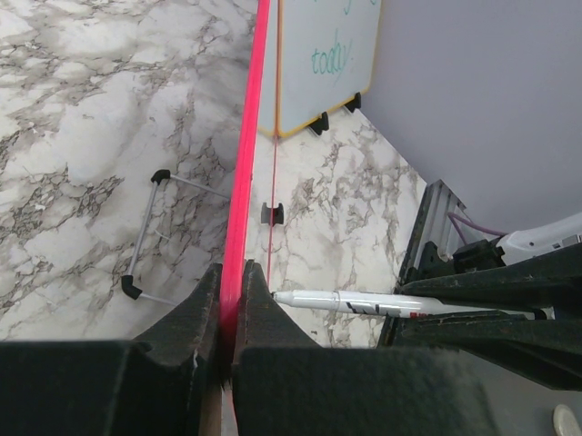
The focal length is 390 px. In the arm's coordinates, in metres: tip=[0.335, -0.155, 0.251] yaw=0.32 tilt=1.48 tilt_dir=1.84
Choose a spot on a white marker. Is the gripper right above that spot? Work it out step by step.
White marker: at (386, 304)
Going straight down, the gripper lands at: (90, 387)
Offset right in the picture ≈ 0.073 m
Offset up in the picture ≈ -0.001 m
Picture right, in the arm's axes = (cos(yaw), sin(yaw)) = (cos(0.32), sin(0.32)) = (0.949, 0.315)
Picture up, in the arm's axes = (-sin(yaw), cos(yaw)) = (-0.315, 0.949)
Move = offset right · picture right + offset up · picture up = 0.073 · (0.949, 0.315) + (-0.001) · (-0.315, 0.949) = (0.070, 0.022) m
Target = tip + move = (0.335, -0.155) + (0.070, 0.022) = (0.405, -0.133) m
Distance to move = √(0.070² + 0.022²) = 0.073 m
Lined up (within 0.02 m)? 0.073 ≥ 0.02, so no
